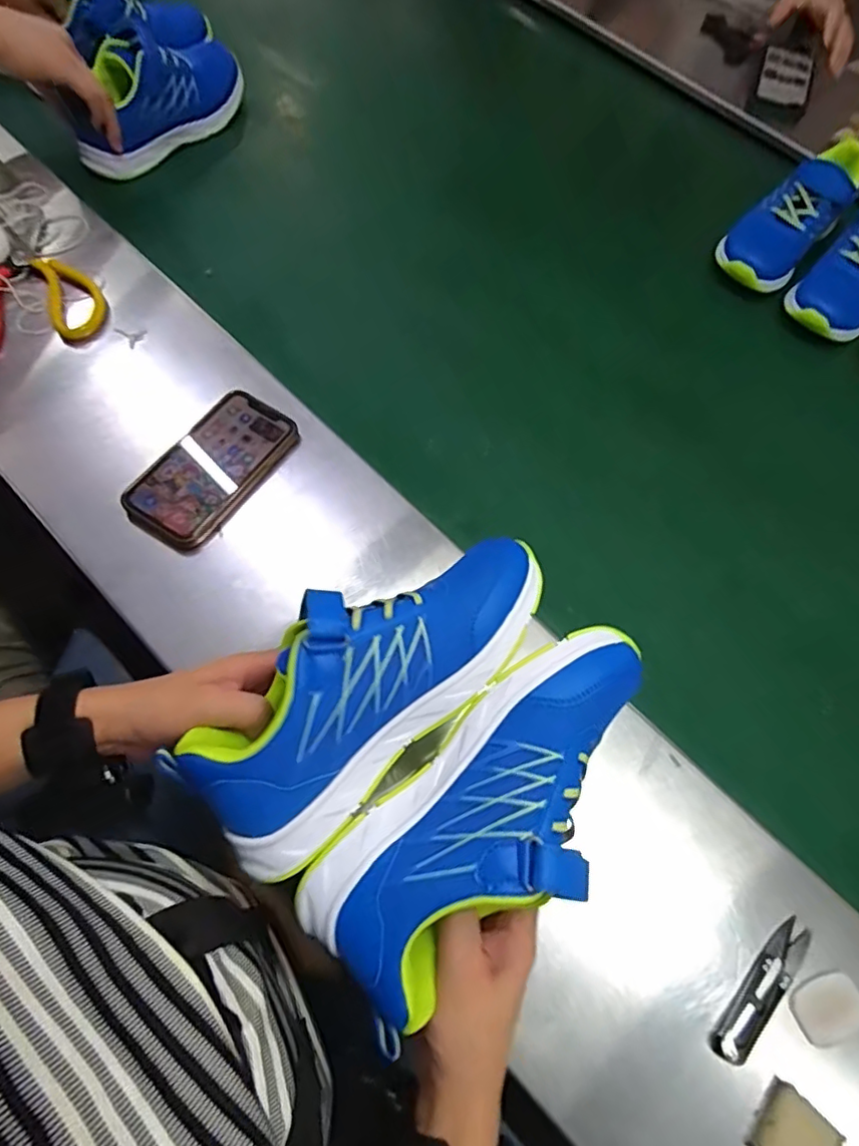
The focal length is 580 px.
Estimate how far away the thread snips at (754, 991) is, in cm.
38.8
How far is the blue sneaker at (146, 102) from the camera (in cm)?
69.1
